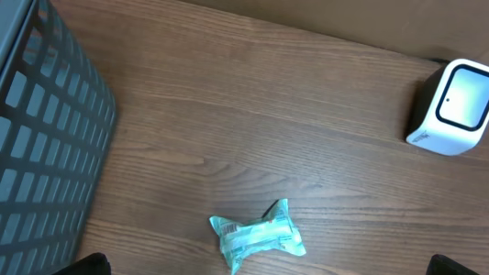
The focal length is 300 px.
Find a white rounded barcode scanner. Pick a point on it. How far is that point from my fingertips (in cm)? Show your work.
Where the fingertips would meet: at (261, 271), depth ≈ 9.5 cm
White rounded barcode scanner: at (462, 87), depth ≈ 42.1 cm
Ahead = object depth − fingertip depth = 42.1 − 9.5 = 32.6 cm
Right of the fingertips ≈ 28.4 cm
Down from the fingertips ≈ -14.6 cm
Distance = √(ahead² + right² + down²) = √(32.6² + 28.4² + (-14.6)²) = 45.6 cm
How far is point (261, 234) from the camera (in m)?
0.404
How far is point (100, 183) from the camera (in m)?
0.442
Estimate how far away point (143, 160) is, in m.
0.453
